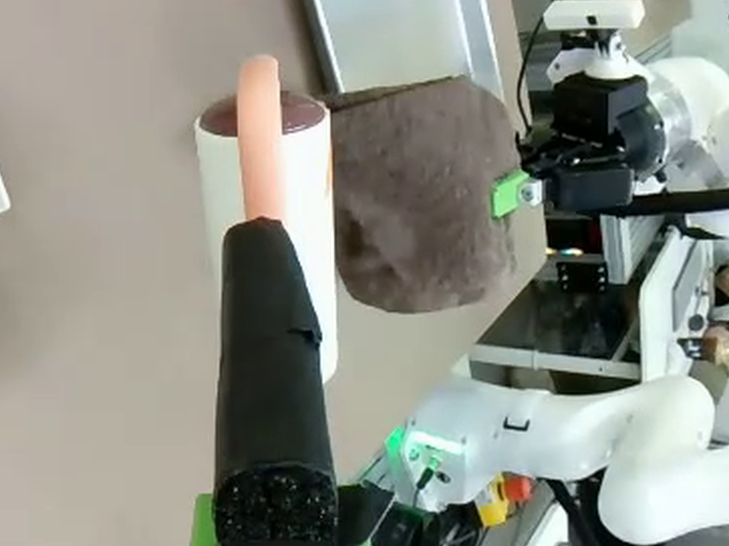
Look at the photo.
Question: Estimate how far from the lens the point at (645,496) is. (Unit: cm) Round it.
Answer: approximately 79 cm

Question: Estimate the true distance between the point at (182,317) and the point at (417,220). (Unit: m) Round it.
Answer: approximately 0.17 m

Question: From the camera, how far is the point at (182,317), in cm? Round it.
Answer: approximately 48 cm

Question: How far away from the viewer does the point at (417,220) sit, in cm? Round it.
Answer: approximately 46 cm

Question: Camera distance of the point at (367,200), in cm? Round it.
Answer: approximately 45 cm

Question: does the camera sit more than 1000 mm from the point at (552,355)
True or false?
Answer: true

